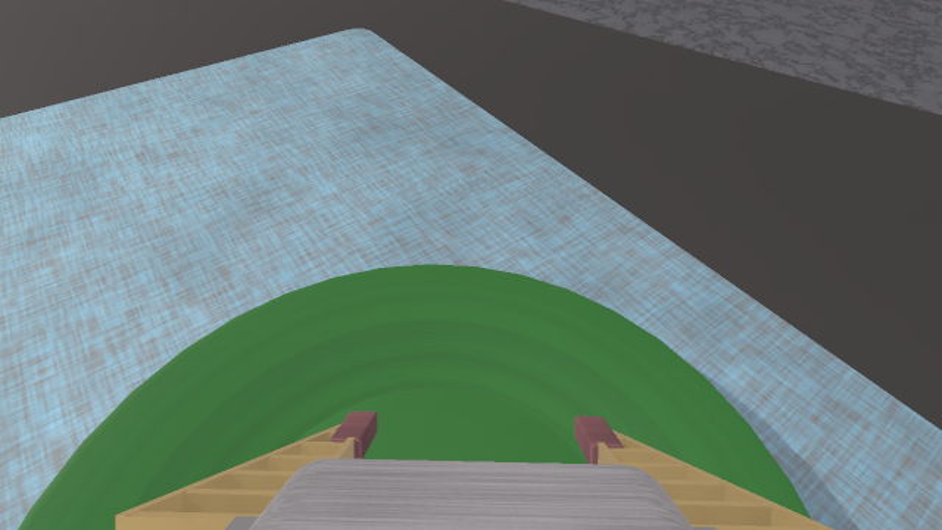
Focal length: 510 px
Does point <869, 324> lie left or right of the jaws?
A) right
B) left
A)
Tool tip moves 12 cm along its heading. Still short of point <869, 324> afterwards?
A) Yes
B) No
B)
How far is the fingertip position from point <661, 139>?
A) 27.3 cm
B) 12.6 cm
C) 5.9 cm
A)
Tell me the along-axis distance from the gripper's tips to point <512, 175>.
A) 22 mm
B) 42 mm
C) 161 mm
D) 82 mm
C)
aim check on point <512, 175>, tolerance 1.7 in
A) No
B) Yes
A)
